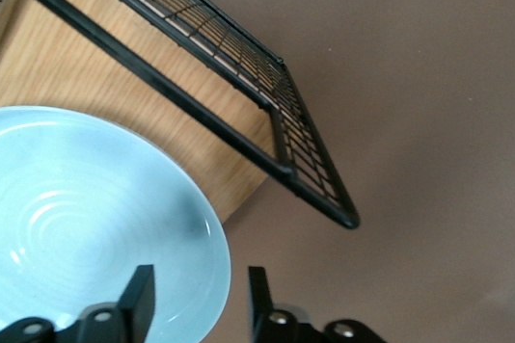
Q1. Forward gap along the approach axis between gripper tips and the plate at 44,202 (inches)? Use a full sentence.
A1. Along where the gripper points, the separation between its tips and the plate at 44,202 is 1.8 inches.

Q2. Which way is the plate at 44,202 from the fingertips, left or right, and how far (inches)? Use a full sentence.
A2. The off-center distance of the plate at 44,202 from the gripper centerline is 3.5 inches left.

Q3. Give the vertical distance between the gripper's pointing direction and the plate at 44,202 in the hand-mounted camera view. Measure in inches. Use a full sentence.
A3. In the gripper frame, the plate at 44,202's up/down displacement from the approach line is 1.1 inches up.

